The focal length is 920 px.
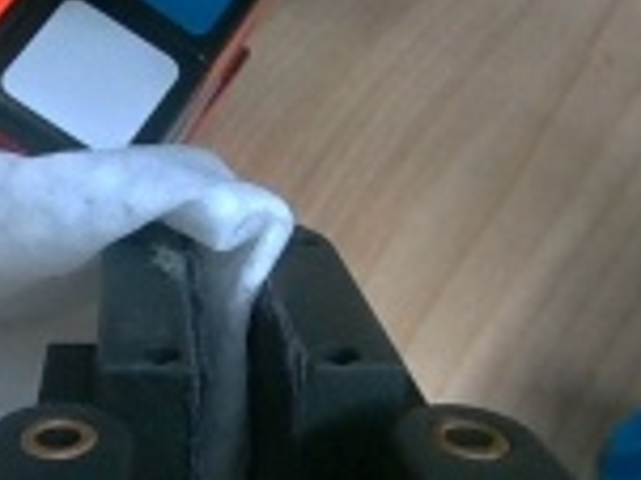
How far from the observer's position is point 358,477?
0.245 feet

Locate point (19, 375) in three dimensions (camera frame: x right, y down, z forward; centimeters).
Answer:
(-3.5, 1.6, 10.4)

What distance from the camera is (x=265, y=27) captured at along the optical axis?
172mm

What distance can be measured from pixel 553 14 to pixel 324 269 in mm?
131

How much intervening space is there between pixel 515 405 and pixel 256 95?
0.07 meters

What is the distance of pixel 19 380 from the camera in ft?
0.34

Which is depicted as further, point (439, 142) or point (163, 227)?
point (439, 142)

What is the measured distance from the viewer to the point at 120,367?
0.229 feet

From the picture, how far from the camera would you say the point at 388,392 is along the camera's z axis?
0.07 metres

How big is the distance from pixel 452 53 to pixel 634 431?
0.08 meters

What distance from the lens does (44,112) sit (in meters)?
0.09

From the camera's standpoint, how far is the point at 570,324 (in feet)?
0.57

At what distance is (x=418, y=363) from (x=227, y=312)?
7.8cm

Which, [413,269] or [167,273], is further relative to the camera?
[413,269]

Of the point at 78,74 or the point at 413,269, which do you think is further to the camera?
the point at 413,269

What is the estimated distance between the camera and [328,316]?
0.265ft

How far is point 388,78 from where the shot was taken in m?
0.18

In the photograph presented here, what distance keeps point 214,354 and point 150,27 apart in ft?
0.12

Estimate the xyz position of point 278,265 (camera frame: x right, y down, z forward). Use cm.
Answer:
(-0.4, 0.2, 8.9)

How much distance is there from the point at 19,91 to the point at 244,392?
36 mm

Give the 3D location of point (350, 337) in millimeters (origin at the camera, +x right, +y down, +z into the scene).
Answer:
(2, 8, 78)
